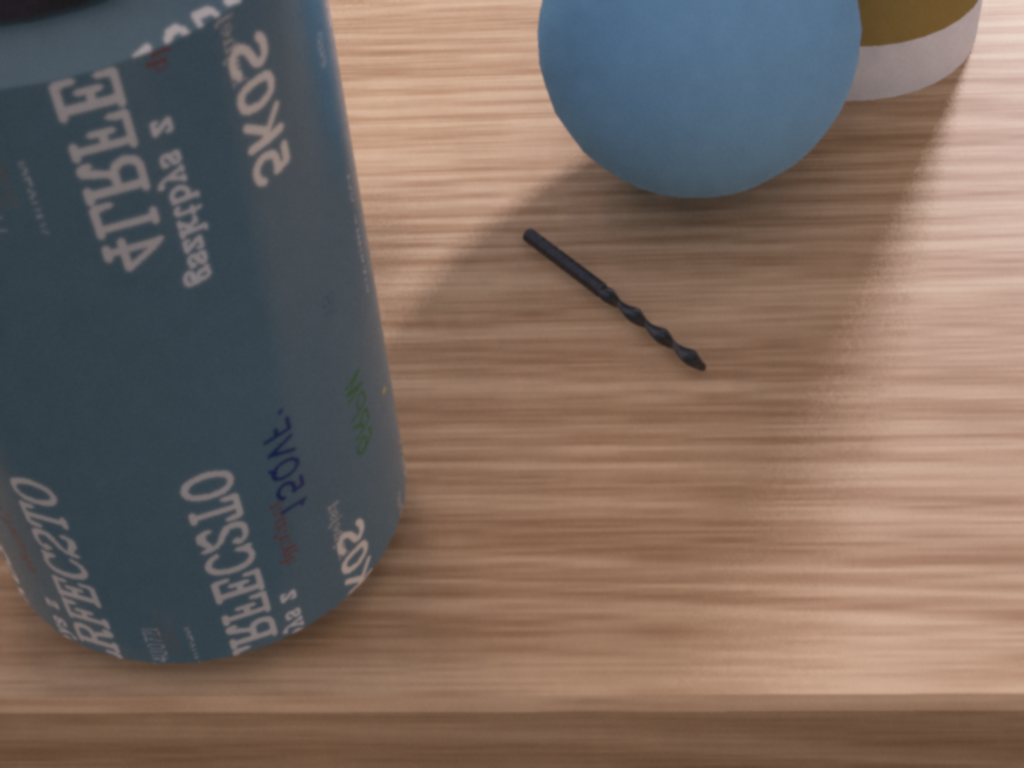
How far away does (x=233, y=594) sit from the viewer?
0.263 meters

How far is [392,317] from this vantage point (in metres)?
0.336

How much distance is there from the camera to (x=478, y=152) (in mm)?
372

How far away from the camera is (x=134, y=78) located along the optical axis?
19.3 centimetres

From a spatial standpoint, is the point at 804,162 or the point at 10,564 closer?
the point at 10,564

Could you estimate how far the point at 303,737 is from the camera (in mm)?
281

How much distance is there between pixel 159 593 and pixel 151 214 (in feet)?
0.252

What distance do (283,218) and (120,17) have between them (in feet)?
0.132

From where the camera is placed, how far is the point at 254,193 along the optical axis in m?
0.215

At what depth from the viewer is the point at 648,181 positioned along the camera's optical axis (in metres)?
0.334

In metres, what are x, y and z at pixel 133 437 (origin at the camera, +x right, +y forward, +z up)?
(-0.054, 0.233, -0.008)

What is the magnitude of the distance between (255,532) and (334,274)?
45mm

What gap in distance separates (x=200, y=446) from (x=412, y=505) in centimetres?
7.1

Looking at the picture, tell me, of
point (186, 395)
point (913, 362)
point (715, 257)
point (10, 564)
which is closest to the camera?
point (186, 395)

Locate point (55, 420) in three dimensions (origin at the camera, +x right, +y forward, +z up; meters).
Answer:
(-0.064, 0.230, -0.005)

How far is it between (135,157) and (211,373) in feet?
0.130

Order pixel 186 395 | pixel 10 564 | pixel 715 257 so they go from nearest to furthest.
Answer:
pixel 186 395, pixel 10 564, pixel 715 257

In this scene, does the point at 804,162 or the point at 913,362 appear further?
the point at 804,162

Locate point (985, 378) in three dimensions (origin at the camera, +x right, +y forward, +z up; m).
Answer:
(0.091, 0.315, 0.001)

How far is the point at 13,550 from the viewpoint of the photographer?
0.266m

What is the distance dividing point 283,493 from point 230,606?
0.025m

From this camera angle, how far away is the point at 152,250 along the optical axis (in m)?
0.210
